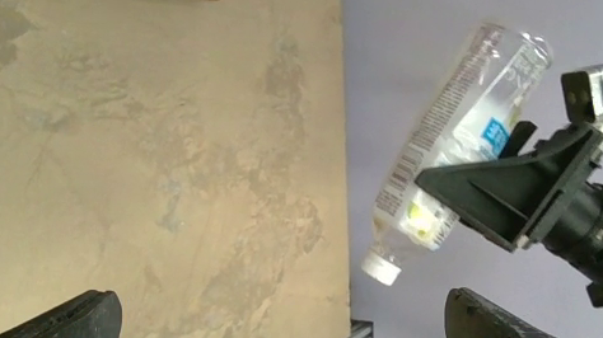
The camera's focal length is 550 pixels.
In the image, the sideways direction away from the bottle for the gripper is left.
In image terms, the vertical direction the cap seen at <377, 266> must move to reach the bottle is up.
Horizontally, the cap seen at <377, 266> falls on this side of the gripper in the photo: right
